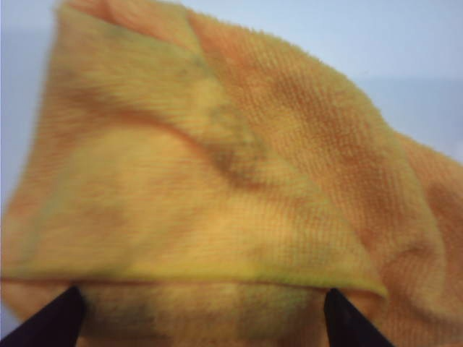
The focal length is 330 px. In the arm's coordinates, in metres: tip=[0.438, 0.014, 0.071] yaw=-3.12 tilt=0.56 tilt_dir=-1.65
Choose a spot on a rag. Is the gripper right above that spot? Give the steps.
Rag: pixel (218, 181)
Where the gripper would land: (206, 287)
Gap right in the image ≈ 0.004 m
Gap up in the image ≈ 0.034 m
Image right, in the arm's axes = (cos(yaw), sin(yaw)) = (cos(-3.12), sin(-3.12)) = (-1.000, -0.022)
Image up, in the arm's axes = (-sin(yaw), cos(yaw)) = (0.022, -1.000)
Move = gap right * image right + gap up * image up = 0.004 * (-1.000, -0.022) + 0.034 * (0.022, -1.000) = (-0.003, -0.034) m
Goal = tip + move = (0.438, 0.014) + (-0.003, -0.034) = (0.435, -0.020) m
Length of the move = sqrt((-0.003)^2 + (-0.034)^2) = 0.034 m
Lined up (within 0.02 m)? 0.034 >= 0.02, so no
